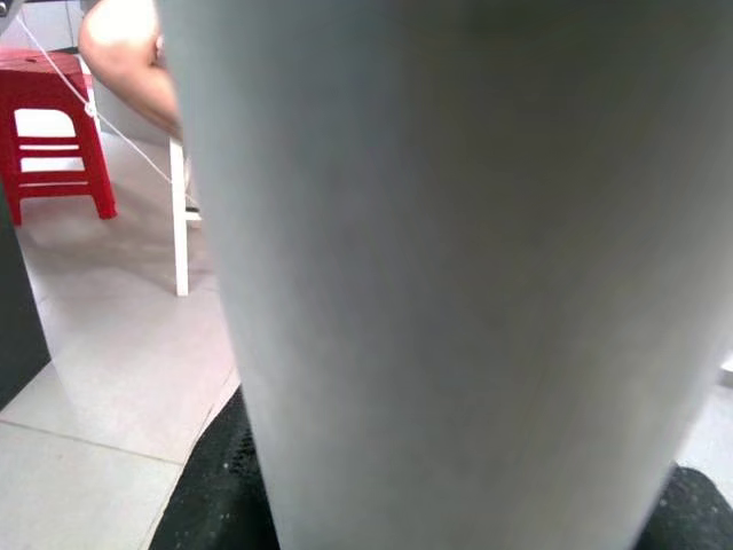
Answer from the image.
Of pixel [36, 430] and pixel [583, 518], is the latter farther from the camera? No.
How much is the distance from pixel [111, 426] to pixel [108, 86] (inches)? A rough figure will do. 24 inches.
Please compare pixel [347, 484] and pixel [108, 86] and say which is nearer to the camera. Pixel [347, 484].
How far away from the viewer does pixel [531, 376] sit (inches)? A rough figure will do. 2 inches.
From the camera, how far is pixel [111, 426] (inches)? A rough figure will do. 33 inches.
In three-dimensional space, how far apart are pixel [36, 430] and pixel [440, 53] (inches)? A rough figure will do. 40 inches.
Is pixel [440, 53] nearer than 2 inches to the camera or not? Yes.
